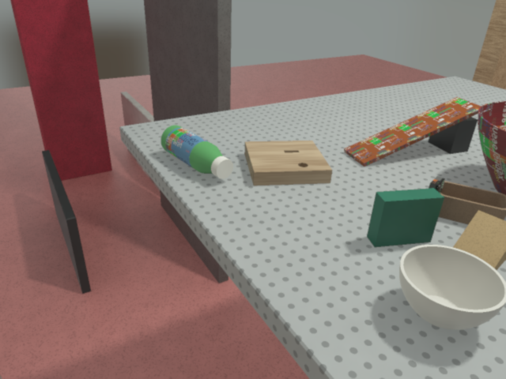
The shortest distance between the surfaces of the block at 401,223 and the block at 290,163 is 0.134m.
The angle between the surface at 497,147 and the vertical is 21°.
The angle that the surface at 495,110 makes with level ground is 76°.
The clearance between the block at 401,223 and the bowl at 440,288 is 0.059m.
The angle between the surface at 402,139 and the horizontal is 18°.
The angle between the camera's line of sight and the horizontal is 29°.
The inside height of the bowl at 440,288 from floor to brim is 0.044m.
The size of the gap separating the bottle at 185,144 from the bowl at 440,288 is 0.280m.
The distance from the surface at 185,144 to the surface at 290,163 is 0.159m.
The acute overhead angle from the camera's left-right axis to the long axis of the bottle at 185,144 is 49°.
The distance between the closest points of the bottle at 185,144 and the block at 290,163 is 0.028m.
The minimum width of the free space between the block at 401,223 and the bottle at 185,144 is 0.211m.
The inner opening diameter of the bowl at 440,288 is 0.084m.
